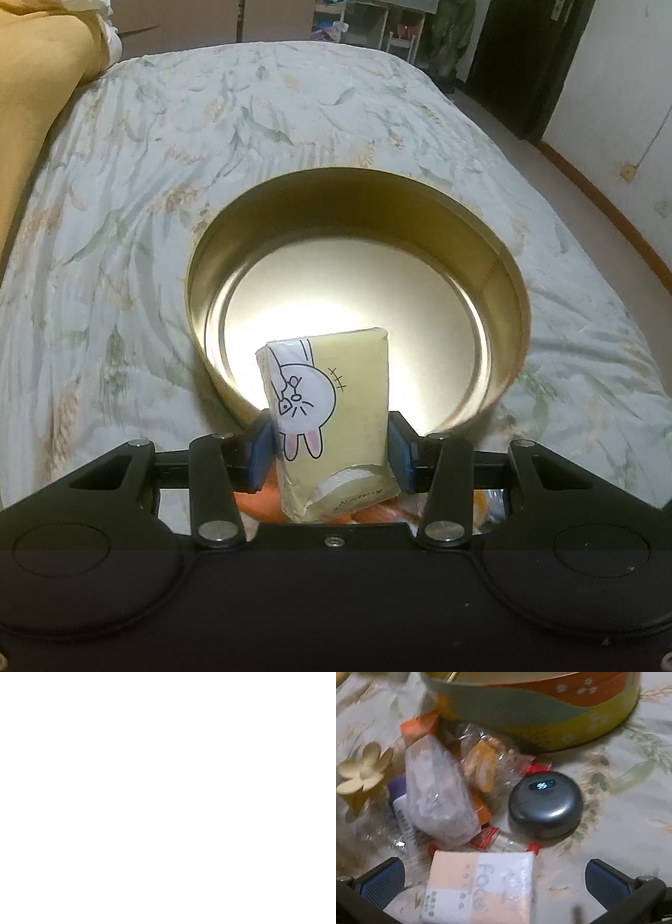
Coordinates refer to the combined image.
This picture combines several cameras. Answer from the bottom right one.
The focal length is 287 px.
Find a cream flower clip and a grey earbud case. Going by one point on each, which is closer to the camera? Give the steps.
Cream flower clip: at (365, 772), depth ≈ 26.3 cm
Grey earbud case: at (545, 804), depth ≈ 21.2 cm
Depths: 21.2 < 26.3
Closer to the camera: grey earbud case
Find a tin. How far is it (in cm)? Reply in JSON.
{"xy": [539, 712], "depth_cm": 23.0}
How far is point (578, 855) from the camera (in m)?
0.202
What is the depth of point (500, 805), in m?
0.240
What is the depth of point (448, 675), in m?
0.386
